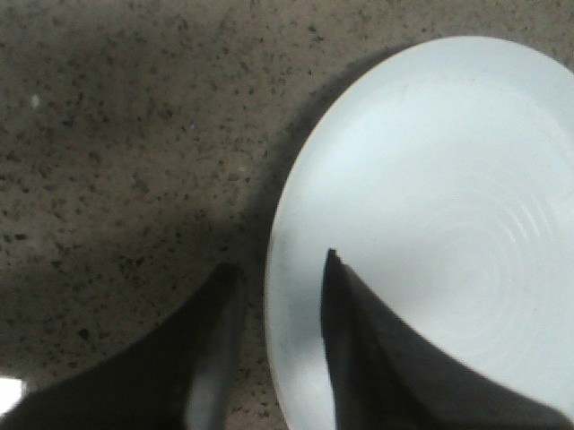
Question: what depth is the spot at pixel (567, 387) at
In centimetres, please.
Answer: 18.5 cm

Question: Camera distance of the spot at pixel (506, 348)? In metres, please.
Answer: 0.178 m

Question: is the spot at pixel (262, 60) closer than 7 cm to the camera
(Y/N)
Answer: N

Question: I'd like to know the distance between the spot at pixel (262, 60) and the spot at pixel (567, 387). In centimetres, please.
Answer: 18.2 cm

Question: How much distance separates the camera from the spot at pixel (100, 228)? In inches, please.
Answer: 5.1 in

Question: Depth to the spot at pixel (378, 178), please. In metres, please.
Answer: 0.161 m

